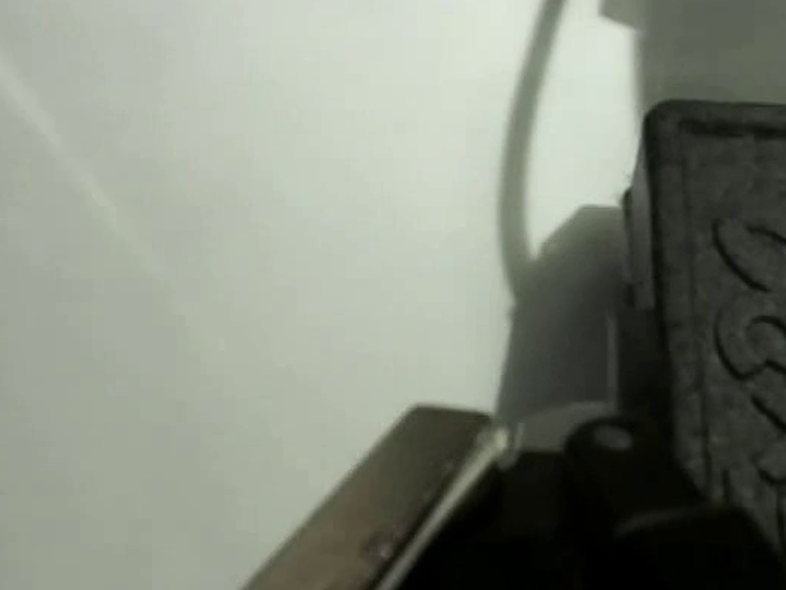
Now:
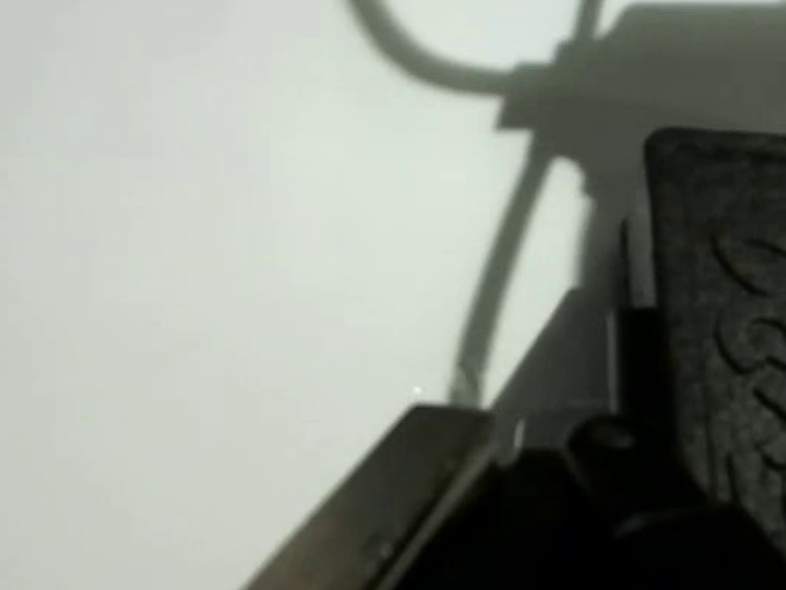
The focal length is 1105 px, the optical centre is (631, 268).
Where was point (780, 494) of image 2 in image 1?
moved
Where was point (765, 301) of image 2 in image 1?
moved
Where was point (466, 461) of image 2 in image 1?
on the gripper
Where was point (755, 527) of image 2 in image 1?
on the gripper
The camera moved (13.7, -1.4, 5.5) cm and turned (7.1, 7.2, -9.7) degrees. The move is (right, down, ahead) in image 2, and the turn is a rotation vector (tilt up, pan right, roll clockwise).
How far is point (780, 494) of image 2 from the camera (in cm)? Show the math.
In image 1: it moved, so can't triangulate
Depth by eye ≈ 14.9 cm
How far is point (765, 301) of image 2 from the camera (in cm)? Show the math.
In image 1: it moved, so can't triangulate
Depth by eye ≈ 16.9 cm
